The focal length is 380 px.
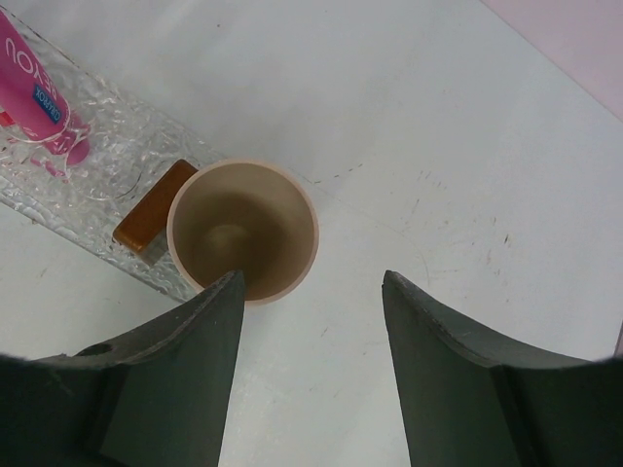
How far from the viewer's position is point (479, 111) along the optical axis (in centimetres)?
41.4

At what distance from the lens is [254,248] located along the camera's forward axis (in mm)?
306

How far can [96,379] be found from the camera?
50 mm

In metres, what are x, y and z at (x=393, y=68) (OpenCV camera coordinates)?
(0.080, -0.173, 0.390)

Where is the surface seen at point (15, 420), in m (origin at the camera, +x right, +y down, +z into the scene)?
(-0.033, 0.020, 0.041)

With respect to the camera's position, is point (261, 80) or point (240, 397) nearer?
point (240, 397)

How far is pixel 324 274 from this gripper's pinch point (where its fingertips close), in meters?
0.180

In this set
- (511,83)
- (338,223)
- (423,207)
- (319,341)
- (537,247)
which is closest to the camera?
(319,341)

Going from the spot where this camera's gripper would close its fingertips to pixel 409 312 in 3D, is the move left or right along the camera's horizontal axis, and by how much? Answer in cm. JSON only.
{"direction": "right", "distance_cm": 2.7}

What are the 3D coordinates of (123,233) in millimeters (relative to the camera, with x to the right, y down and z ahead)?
(-108, -2, 212)

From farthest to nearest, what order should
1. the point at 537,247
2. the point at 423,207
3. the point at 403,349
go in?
the point at 537,247, the point at 423,207, the point at 403,349

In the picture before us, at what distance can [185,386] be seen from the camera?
3.23 inches

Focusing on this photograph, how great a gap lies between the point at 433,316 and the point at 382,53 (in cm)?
36.1

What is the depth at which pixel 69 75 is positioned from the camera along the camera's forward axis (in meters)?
0.296

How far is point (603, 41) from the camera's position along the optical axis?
410 millimetres

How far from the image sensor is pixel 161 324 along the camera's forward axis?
0.092 metres

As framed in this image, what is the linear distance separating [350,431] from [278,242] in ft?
0.548

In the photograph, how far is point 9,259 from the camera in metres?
0.261

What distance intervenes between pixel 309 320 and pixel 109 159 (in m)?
0.202

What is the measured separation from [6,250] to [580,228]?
54.1 centimetres

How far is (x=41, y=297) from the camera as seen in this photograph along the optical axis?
26.3 centimetres

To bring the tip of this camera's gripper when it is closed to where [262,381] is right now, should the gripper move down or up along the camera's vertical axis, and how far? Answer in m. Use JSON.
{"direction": "down", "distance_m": 0.097}

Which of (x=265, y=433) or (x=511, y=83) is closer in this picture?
(x=265, y=433)

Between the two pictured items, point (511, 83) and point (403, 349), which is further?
point (511, 83)

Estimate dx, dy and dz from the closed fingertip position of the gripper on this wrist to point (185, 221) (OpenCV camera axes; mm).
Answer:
(-74, -25, 71)

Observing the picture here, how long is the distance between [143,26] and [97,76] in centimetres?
6.1

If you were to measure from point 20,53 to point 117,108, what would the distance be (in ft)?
0.447
